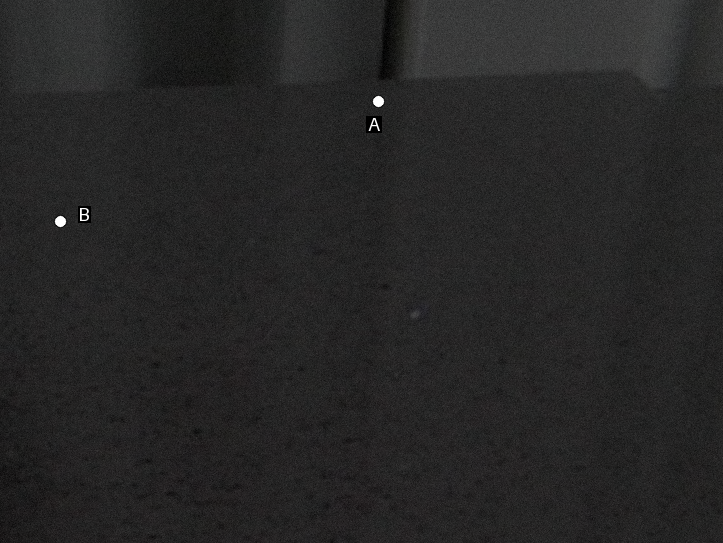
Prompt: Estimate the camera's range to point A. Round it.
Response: Looks like 62 cm.

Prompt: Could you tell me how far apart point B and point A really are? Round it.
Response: About 19 cm.

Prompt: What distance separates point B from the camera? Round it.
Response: Its depth is about 49 cm.

